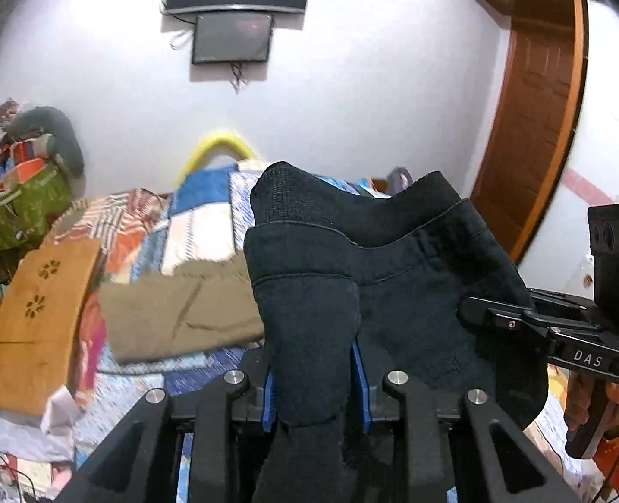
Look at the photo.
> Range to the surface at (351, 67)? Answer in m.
about 1.28 meters
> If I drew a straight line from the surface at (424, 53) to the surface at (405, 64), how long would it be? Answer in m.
about 0.20 meters
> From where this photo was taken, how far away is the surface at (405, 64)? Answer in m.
about 1.33 meters
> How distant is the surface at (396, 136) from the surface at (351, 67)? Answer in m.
about 0.61 meters
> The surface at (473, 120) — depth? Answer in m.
about 1.74 meters
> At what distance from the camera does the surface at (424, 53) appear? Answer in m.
about 1.29 meters
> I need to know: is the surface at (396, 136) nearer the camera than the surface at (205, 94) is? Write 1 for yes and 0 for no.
0
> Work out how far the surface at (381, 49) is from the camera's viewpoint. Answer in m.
about 1.24 meters
